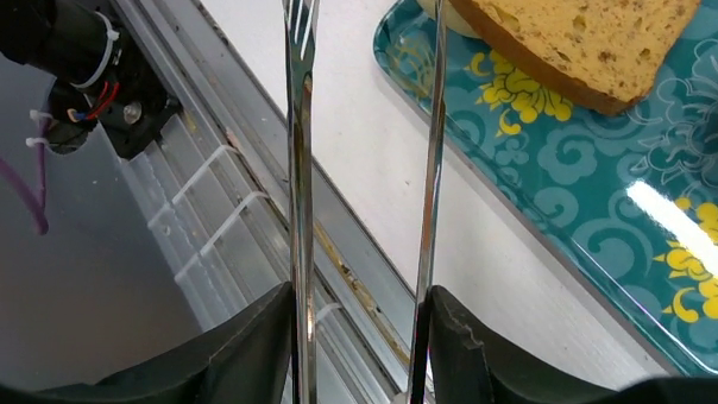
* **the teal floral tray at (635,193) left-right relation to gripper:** right
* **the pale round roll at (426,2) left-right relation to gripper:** right
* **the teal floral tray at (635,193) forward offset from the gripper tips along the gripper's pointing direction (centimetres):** 7.5
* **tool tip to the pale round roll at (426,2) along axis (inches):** 5.9
